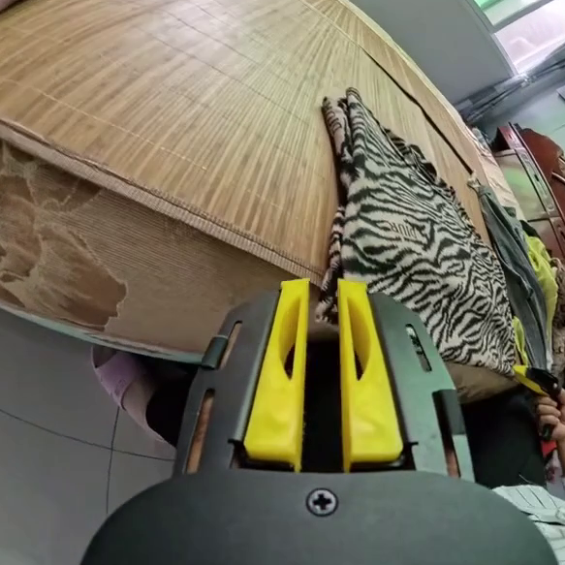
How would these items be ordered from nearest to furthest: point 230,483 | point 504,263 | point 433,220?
point 230,483 < point 433,220 < point 504,263

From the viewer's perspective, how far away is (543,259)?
682mm

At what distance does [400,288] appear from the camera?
0.287m

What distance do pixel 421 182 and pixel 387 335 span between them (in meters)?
0.490

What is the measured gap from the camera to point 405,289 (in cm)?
29.3

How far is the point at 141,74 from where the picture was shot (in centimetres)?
20.2

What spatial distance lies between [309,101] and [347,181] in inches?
6.33

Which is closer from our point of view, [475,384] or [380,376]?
[380,376]

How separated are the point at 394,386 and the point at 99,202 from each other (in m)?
0.192

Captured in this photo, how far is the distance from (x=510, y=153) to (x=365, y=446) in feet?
8.176

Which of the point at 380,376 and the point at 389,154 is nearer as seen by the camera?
the point at 380,376

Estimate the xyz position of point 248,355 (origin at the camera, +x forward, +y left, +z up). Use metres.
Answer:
(0.086, 0.011, -0.023)

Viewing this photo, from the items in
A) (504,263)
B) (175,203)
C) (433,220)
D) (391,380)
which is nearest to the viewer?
(391,380)

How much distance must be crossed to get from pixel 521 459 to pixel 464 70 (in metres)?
2.875

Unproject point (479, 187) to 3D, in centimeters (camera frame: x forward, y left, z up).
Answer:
(84.9, -75.0, 38.1)

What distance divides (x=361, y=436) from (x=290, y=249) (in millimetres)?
181

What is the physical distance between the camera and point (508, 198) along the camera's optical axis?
4.302 feet

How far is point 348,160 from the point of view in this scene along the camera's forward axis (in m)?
0.294

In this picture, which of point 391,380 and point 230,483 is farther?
point 391,380

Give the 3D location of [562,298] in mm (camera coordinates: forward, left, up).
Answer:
(616, -950, -47)

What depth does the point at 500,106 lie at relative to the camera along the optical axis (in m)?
1.746

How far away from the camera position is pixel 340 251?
235 millimetres

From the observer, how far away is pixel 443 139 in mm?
811
